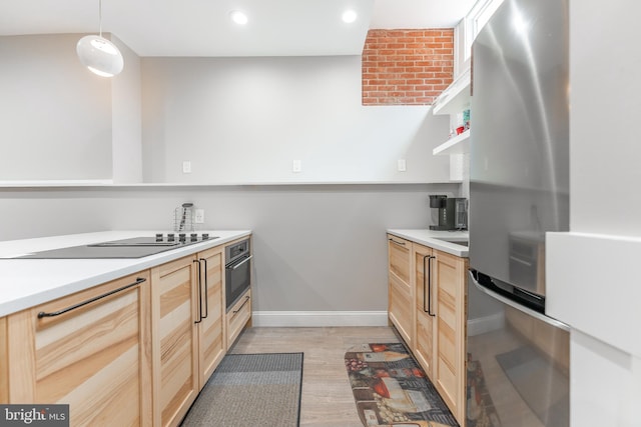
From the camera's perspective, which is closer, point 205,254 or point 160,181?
point 205,254

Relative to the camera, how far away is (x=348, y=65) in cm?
283

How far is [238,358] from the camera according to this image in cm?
214

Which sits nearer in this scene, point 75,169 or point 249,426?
point 249,426

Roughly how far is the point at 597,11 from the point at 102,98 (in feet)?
10.4

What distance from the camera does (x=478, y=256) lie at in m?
1.11

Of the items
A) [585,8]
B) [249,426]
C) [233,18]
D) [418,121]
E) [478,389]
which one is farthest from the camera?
[418,121]

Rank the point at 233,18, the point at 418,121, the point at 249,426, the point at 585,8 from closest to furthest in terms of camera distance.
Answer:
1. the point at 585,8
2. the point at 249,426
3. the point at 233,18
4. the point at 418,121

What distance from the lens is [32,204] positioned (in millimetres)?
2639

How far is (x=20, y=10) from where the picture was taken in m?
2.29

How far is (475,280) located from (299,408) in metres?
1.16

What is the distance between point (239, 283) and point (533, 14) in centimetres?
221

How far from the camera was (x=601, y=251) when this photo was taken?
1.88ft

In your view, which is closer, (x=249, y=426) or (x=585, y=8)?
(x=585, y=8)

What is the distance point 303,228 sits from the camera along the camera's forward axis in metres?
2.75

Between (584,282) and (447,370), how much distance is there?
1.06 m

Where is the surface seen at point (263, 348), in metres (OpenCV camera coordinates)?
(-0.43, 1.04, 2.30)

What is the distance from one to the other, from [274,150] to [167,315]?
6.23 ft

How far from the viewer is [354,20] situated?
2.31m

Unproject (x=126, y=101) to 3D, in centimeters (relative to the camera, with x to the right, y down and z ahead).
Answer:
(-172, -99, 266)

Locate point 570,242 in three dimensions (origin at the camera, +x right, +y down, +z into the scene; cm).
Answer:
(55, 6, 66)

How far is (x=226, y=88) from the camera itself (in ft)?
9.30

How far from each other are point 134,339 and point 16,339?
443 mm
